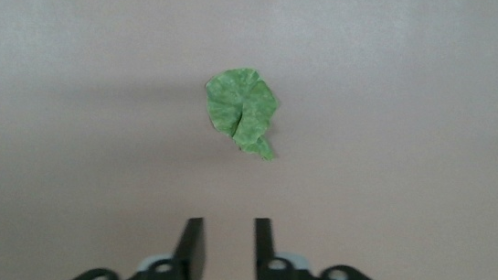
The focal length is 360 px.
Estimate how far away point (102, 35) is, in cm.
52.9
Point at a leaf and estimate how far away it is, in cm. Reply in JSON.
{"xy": [243, 104], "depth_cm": 53.2}
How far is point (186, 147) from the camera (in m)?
0.55
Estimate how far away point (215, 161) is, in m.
0.55
